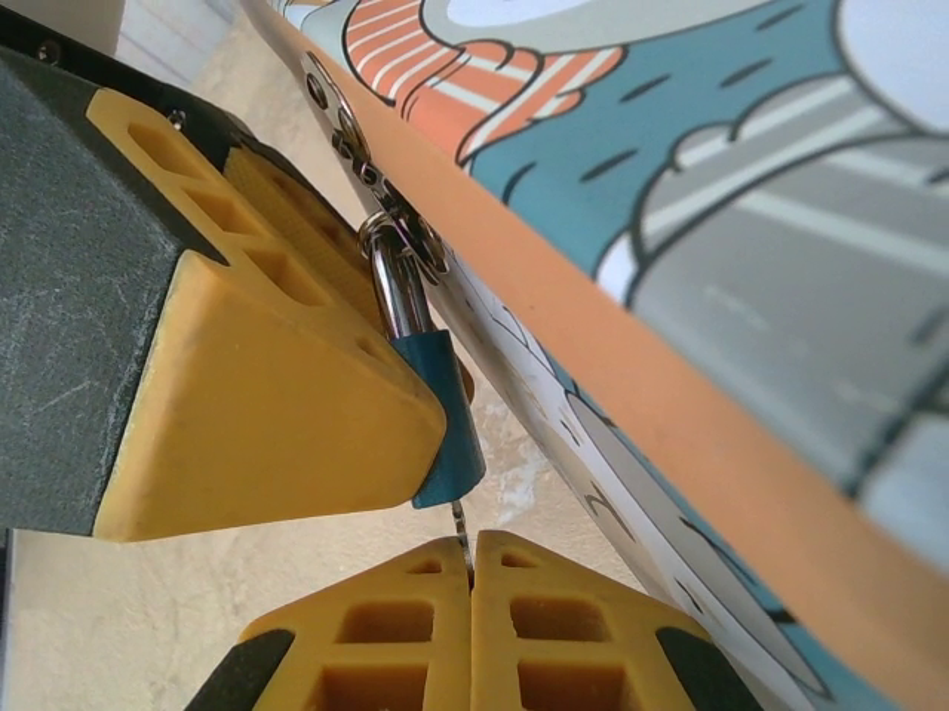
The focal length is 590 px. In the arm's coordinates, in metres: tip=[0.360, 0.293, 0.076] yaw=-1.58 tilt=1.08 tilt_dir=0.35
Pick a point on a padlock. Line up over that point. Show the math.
Padlock: at (458, 430)
Spot straight below the gripper: (621, 598)
Error right in the image ≈ 0.007 m, ignoring height (the point only appears left of the landing spot because of the viewpoint)
Error up in the image ≈ 0.017 m
Image right, in the arm's axes = (cos(yaw), sin(yaw)) = (cos(-1.58), sin(-1.58)) = (-0.009, -1.000)
Image up, in the arm's axes = (-sin(yaw), cos(yaw)) = (1.000, -0.009)
Move = error right × image right + error up × image up = 0.007 × (-0.009, -1.000) + 0.017 × (1.000, -0.009) = (0.017, -0.007) m
Goal = tip + move = (0.360, 0.293) + (0.017, -0.007) = (0.377, 0.286) m
Length of the move = √(0.017² + (-0.007)²) = 0.018 m
Lined up already (within 0.02 m)? 0.018 < 0.02, so yes
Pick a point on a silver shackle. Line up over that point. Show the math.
Silver shackle: at (392, 285)
Spot straight below the gripper: (621, 598)
Error right in the image ≈ 0.001 m
Error up in the image ≈ 0.040 m
Image right, in the arm's axes = (cos(yaw), sin(yaw)) = (cos(-1.58), sin(-1.58)) = (-0.009, -1.000)
Image up, in the arm's axes = (-sin(yaw), cos(yaw)) = (1.000, -0.009)
Move = error right × image right + error up × image up = 0.001 × (-0.009, -1.000) + 0.040 × (1.000, -0.009) = (0.040, -0.001) m
Goal = tip + move = (0.360, 0.293) + (0.040, -0.001) = (0.400, 0.292) m
Length of the move = √(0.040² + (-0.001)²) = 0.040 m
Lined up already (within 0.02 m)? 0.040 ≥ 0.02, so no
